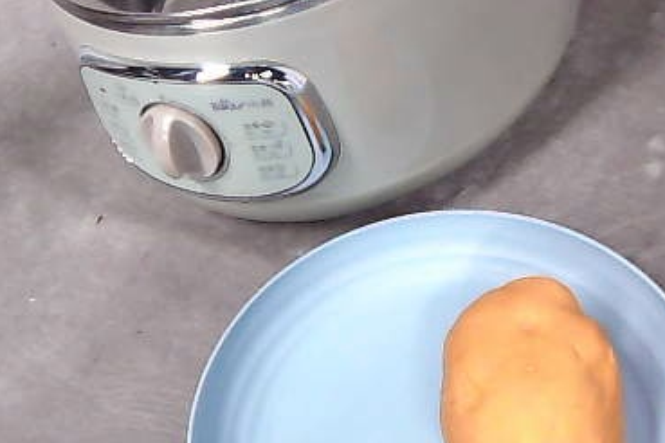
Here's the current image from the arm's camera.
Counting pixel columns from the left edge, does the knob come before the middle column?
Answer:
Yes.
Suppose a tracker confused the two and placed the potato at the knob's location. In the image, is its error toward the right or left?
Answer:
Left.
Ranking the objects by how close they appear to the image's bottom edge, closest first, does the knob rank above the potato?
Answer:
No.
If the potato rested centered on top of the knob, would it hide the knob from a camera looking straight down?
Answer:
Yes.
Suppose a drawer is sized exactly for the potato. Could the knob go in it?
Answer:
Yes.
